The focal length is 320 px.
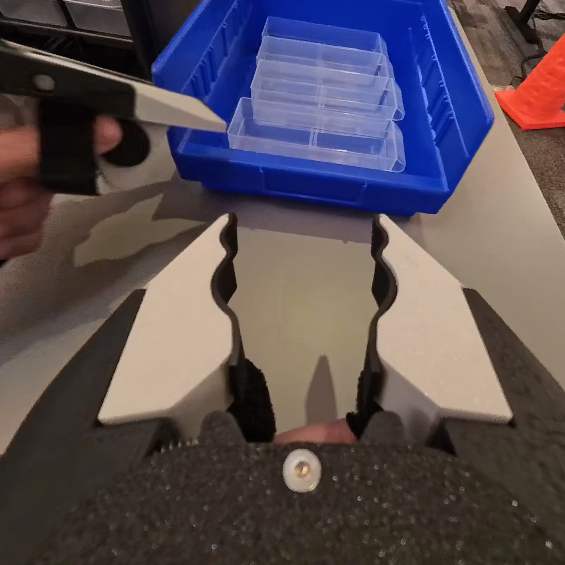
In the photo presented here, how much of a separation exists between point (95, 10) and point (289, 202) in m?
0.23

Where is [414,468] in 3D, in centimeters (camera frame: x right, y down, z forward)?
(2.1, 2.8, 5.2)

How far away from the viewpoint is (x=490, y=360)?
0.07 m

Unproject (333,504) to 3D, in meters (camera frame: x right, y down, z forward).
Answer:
(0.008, 0.031, 0.049)

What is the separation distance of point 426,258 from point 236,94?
1.035 ft

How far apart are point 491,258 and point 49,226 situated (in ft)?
1.15

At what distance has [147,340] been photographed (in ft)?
0.27

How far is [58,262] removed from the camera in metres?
0.24

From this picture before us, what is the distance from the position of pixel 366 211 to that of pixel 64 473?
0.850 ft

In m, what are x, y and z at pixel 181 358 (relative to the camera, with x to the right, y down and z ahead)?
(-0.022, 0.016, 0.076)

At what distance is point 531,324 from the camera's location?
0.23 m

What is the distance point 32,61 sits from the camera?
124mm

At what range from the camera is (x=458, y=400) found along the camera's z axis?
6.4cm

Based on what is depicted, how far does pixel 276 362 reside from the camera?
211 millimetres

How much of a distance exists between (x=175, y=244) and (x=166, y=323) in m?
0.18

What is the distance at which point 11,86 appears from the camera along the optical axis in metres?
0.12

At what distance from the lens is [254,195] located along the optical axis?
277mm
